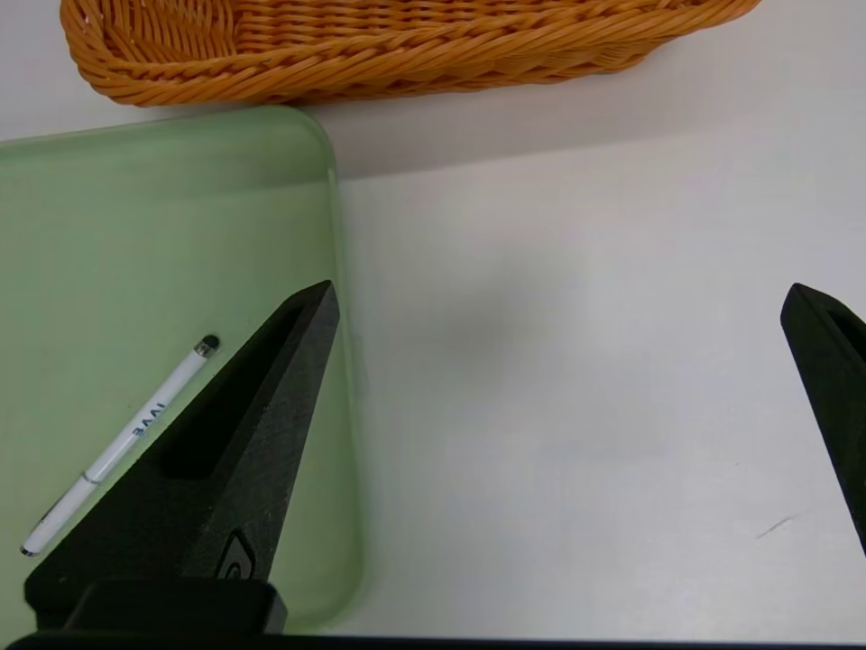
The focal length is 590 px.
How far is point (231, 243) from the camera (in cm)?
31.5
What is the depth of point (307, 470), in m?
0.297
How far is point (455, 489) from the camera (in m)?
0.294
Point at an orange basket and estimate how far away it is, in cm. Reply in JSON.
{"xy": [358, 54], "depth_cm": 23.9}
